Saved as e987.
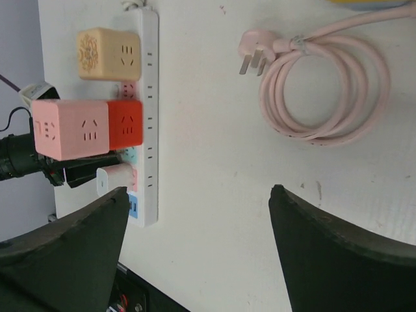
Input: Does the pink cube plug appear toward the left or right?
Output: left
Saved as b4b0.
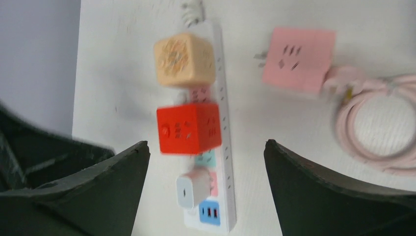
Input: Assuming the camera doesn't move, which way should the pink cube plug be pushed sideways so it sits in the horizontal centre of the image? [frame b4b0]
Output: left
